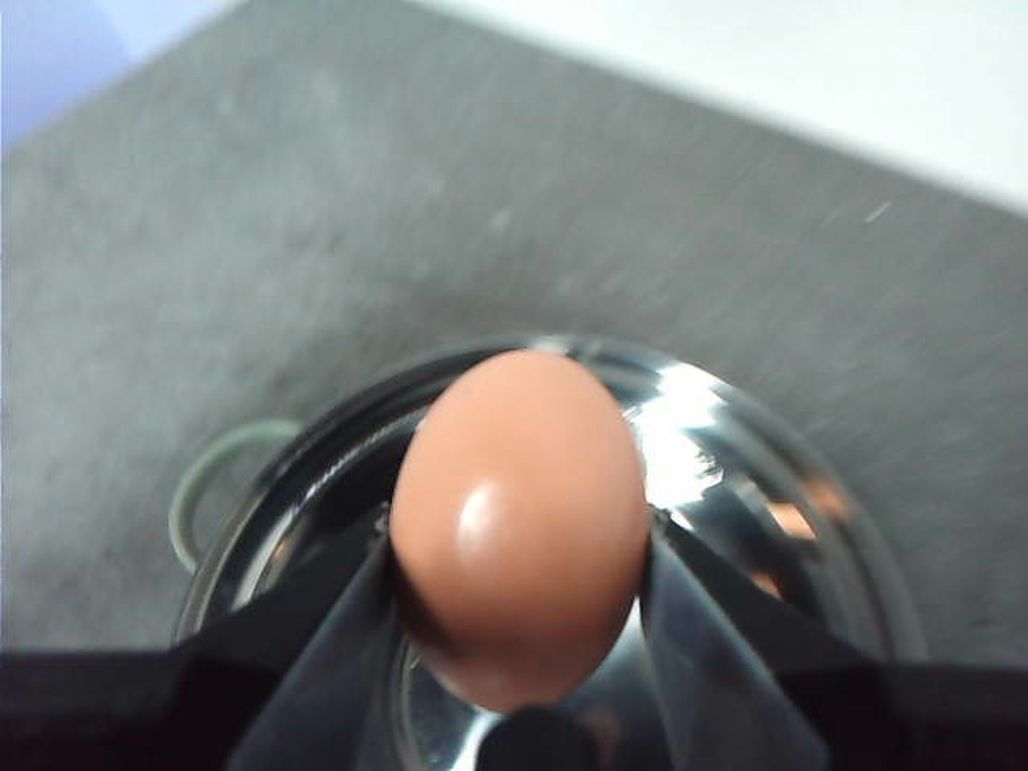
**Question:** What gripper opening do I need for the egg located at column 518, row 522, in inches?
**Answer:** 1.5 in

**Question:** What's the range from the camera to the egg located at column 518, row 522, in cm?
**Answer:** 10.1 cm

